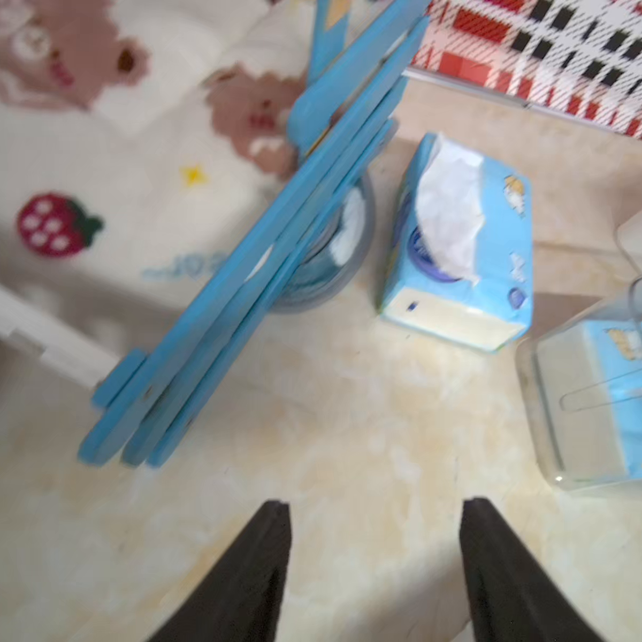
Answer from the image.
What left-right shift would put the TCP in line with the tissue box @ (479, 315)?
Options: left: 0.07 m | right: 0.07 m
right: 0.07 m
Compute the depth of the tissue box @ (479, 315) in camera coordinates.
Options: 0.06 m | 0.11 m | 0.24 m
0.24 m
